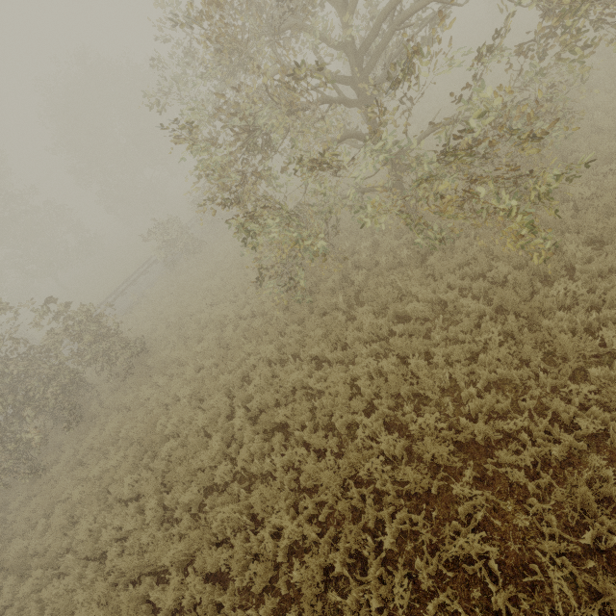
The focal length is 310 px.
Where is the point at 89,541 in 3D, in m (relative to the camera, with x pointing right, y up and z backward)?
(-5.83, -6.21, -8.20)

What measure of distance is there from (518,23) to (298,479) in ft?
95.0

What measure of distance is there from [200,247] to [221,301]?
23.6ft

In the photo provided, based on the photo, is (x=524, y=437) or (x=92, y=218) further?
(x=92, y=218)

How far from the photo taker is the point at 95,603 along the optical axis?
6.95m

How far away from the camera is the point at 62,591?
7707 millimetres

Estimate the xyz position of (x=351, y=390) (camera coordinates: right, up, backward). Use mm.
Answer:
(1124, -2112, -7906)

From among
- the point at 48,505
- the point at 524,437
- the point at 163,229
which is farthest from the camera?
the point at 163,229

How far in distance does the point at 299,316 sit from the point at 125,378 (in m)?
8.11

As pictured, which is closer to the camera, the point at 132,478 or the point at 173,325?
the point at 132,478

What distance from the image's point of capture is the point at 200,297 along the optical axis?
603 inches

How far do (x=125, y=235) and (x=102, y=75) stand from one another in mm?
16475

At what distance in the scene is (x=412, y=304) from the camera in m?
8.22

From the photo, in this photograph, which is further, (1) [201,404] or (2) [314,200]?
(2) [314,200]

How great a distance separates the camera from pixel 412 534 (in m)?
5.34

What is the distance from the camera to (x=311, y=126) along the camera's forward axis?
655 cm

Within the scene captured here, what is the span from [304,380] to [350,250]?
5558 mm

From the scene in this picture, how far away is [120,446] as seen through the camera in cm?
1089

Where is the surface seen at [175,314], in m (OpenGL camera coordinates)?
(-6.74, -0.32, -15.68)

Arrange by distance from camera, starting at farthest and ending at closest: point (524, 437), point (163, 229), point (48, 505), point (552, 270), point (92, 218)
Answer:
point (92, 218), point (163, 229), point (48, 505), point (552, 270), point (524, 437)

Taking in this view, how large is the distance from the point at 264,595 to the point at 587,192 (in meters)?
11.6

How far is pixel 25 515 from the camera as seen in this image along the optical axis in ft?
32.9

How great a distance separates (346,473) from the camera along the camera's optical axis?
250 inches
